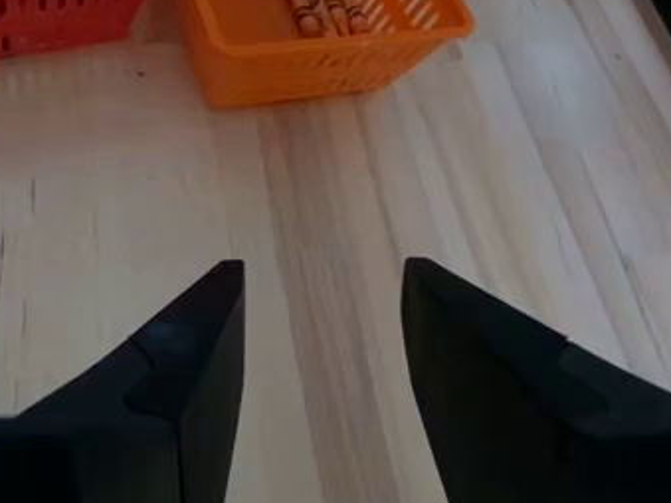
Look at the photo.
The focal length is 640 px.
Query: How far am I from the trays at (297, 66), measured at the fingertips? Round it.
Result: Roughly 15 cm.
